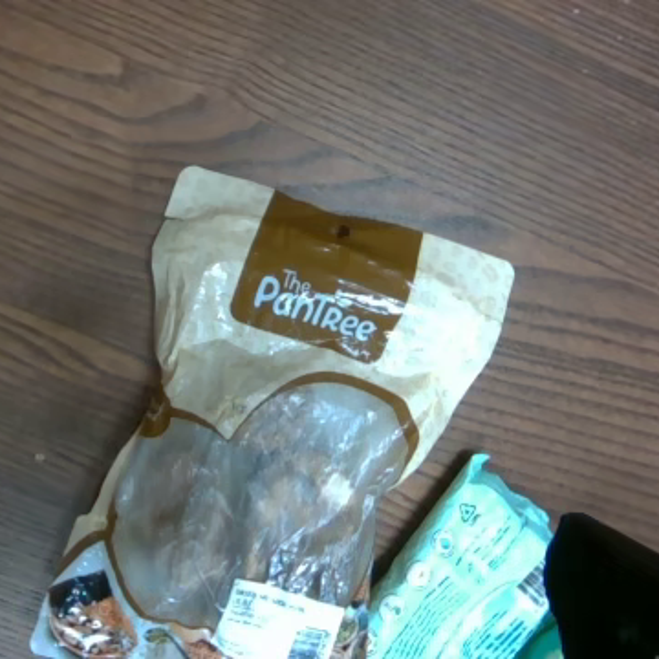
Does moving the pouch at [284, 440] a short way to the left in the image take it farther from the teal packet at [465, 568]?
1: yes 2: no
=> 1
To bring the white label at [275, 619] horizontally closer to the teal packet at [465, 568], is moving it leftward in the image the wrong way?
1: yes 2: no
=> 1
